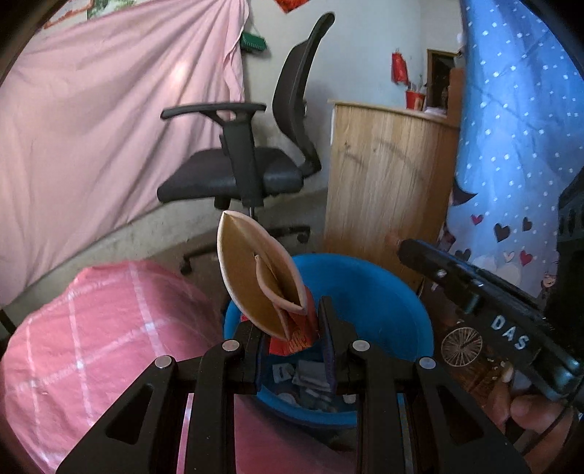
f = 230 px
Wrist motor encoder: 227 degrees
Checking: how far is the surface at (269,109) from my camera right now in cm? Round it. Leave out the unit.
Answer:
113
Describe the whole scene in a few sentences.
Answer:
A black gripper reaches into a room with a tan-and-red object at its jaws, in front of a round blue tub with some items inside. Pink fabric covers a surface on the left and more hangs on the wall behind it. A black office chair, a wooden cabinet and a blue patterned curtain are also in view.
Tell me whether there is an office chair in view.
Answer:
Yes, there is.
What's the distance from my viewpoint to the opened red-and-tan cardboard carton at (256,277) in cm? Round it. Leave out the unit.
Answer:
9
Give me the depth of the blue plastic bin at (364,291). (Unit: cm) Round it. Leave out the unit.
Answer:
36
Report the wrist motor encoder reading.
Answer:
227 degrees
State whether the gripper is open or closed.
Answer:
Partly open.
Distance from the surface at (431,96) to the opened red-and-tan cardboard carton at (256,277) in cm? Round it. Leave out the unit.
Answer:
395
